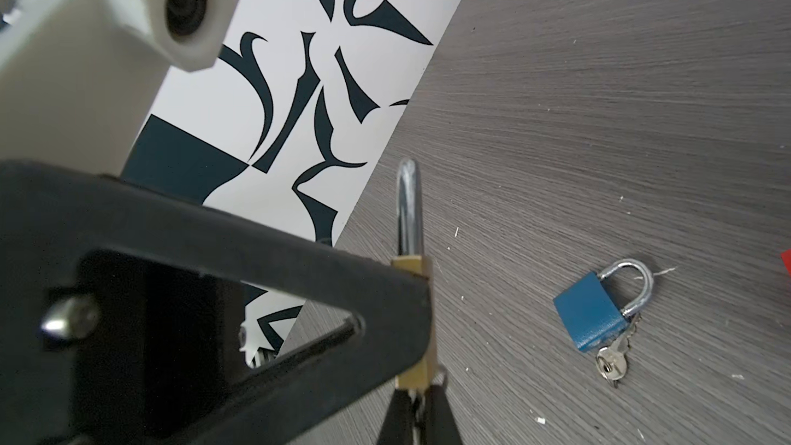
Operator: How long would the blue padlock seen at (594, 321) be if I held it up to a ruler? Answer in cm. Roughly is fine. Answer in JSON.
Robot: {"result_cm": 6}
